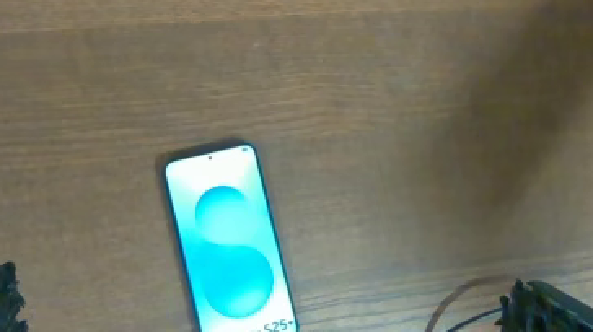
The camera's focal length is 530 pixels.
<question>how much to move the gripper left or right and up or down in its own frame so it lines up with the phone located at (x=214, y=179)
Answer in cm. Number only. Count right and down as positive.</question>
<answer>-4.5, 15.3</answer>
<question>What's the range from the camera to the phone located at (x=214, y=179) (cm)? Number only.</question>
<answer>41.4</answer>
